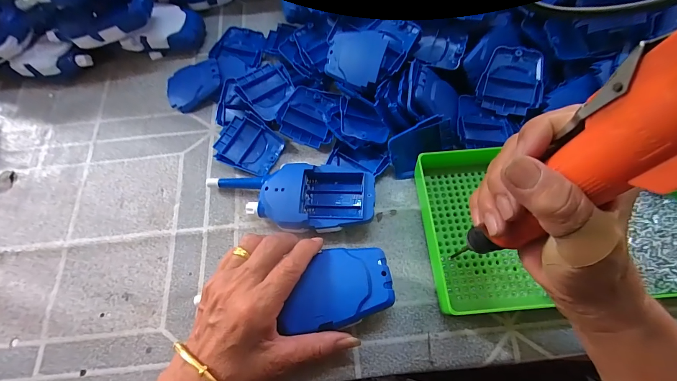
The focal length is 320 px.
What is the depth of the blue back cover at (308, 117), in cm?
33.6
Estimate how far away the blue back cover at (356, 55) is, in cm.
32.6
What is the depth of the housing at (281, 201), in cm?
30.4
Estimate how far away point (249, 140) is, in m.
0.327
